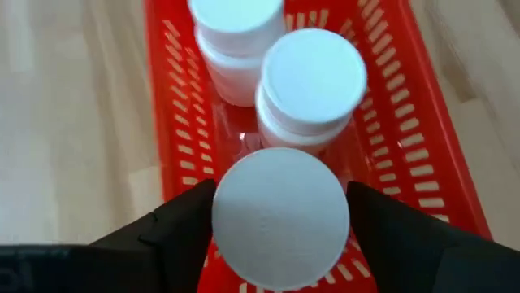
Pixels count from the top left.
Question: Which way, left or right, should the white cap at (282, 224) be dragged across the image to reach the red basket at (396, 151)?
(A) left
(B) right
Answer: B

Question: In image coordinates, must the red basket at (396, 151) move up or down to reach the white cap at (282, 224)?
(A) up
(B) down
Answer: B

Question: In camera depth, does carrying the white cap at (282, 224) to the red basket at (396, 151) take it farther from the lens or closer to the lens?
(A) farther
(B) closer
Answer: A

